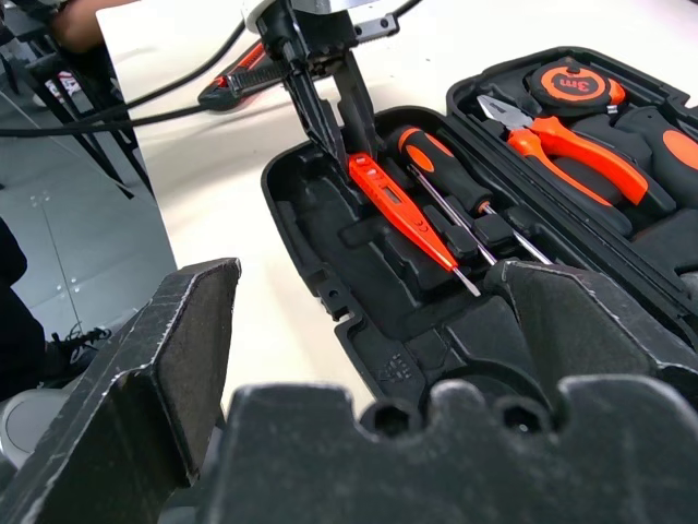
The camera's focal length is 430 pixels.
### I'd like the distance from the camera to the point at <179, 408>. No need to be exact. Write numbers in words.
Six centimetres.

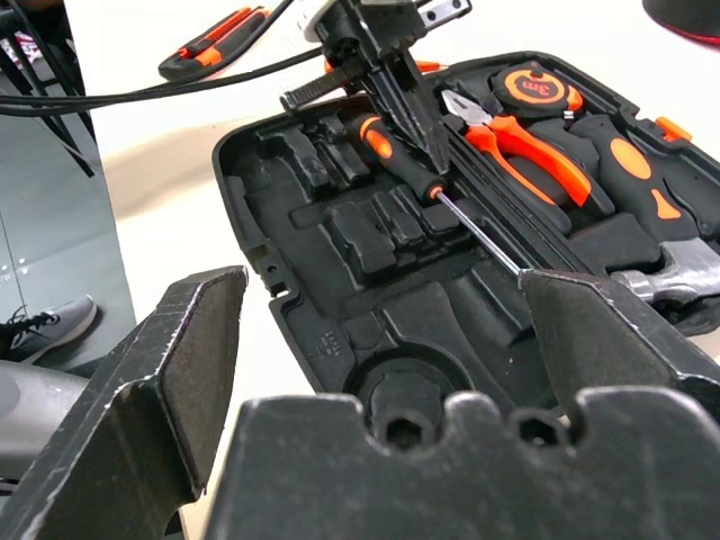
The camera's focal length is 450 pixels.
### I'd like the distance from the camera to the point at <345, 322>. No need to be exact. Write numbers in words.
Twenty-three centimetres.

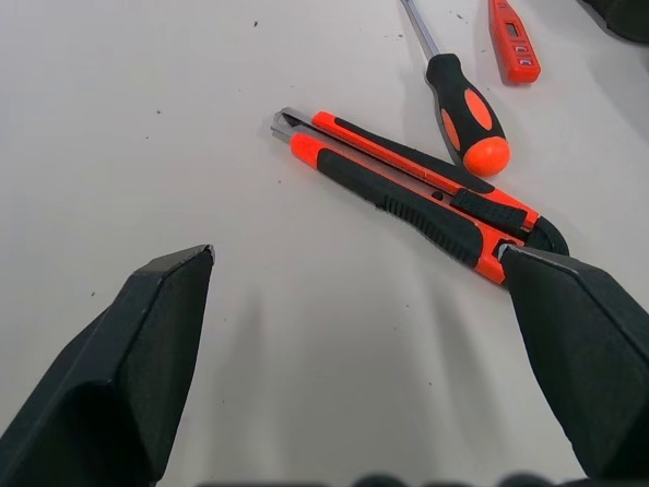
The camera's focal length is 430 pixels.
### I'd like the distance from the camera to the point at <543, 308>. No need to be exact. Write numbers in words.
Nine centimetres.

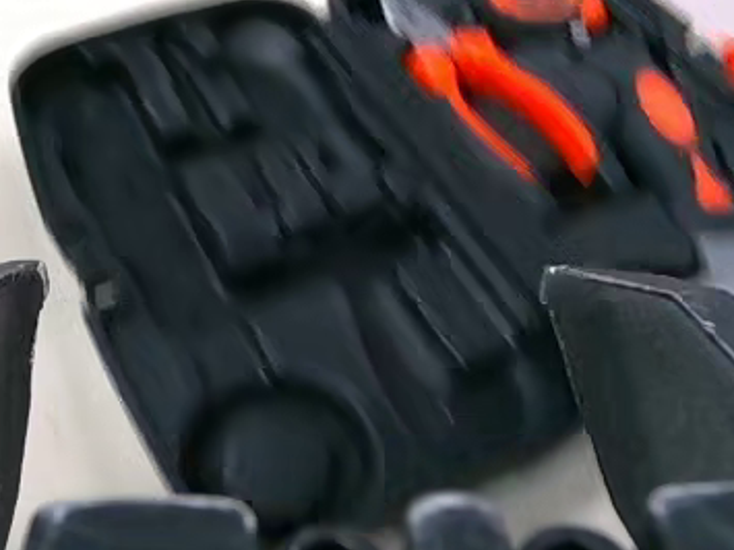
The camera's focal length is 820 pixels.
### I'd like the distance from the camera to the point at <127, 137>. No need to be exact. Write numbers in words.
Thirty-four centimetres.

